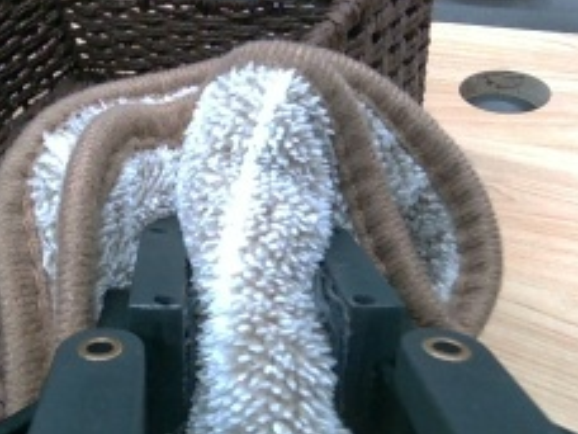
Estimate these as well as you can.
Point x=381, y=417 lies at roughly 3.2in from the camera.
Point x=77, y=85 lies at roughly 14.5in from the camera.
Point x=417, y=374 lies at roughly 2.8in from the camera.
